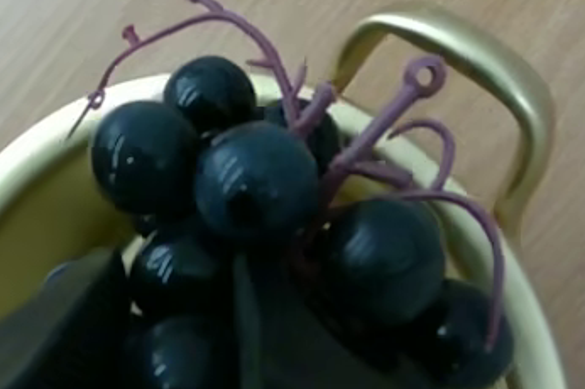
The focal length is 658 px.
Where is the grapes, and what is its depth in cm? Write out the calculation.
Location: (251, 185)
Edges: (194, 183), (318, 183)
Size in pixels = 318 - 194 = 124 px
Actual size ≈ 2.1 cm
Depth = focal length · actual size / size in pixels = 658 · 2.1 / 124 = 11.1 cm
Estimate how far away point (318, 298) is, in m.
0.116
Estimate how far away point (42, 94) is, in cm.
25.8
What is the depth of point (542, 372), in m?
0.133
